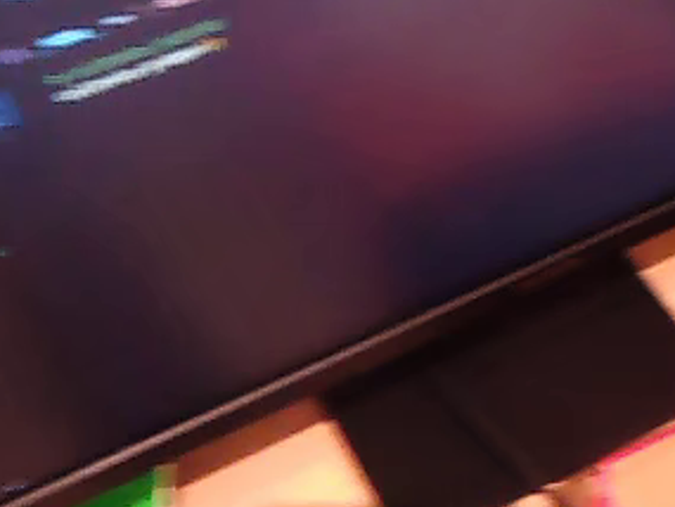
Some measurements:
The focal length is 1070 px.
How far back from the lens is pixel x=29, y=498?

It's about 38.7 cm away.

So how far is pixel x=294, y=174 from pixel x=491, y=254?

Somewhere around 10.0 cm.

Need to know the nearer one: pixel x=455, y=131 or pixel x=595, y=373.

That would be pixel x=455, y=131.

How far apart, point to point, are pixel x=455, y=131 and pixel x=29, y=498?

Somewhere around 19.6 cm.

Work out how far pixel x=294, y=174 is from the camera's viewpoint.

Its depth is about 34.1 cm.

Tell me how far into the scene pixel x=491, y=254 sits, measured from the camera.

Roughly 40.7 cm from the viewpoint.

Which is nearer to us in this shot, pixel x=301, y=10 or pixel x=29, y=486?

pixel x=301, y=10

What distance is there between pixel x=29, y=486 and pixel x=301, y=10?

Approximately 19.4 cm.

